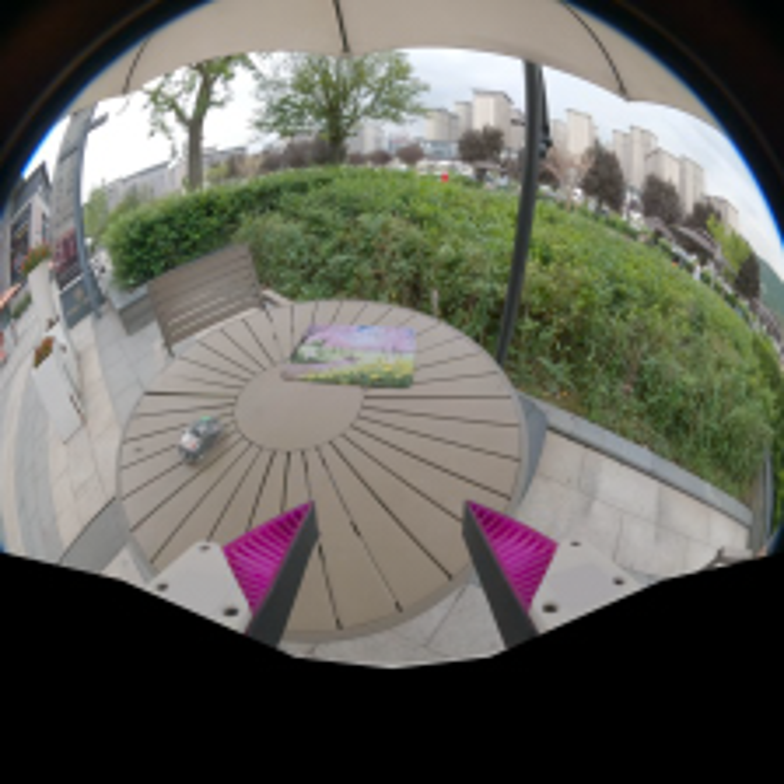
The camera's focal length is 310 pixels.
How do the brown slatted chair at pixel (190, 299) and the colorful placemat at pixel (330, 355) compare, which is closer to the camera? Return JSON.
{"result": "colorful placemat"}

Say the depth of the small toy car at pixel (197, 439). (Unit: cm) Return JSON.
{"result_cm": 43.9}

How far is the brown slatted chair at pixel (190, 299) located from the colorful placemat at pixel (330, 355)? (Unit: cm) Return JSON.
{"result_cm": 86.3}

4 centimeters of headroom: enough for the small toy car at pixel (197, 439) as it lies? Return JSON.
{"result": true}

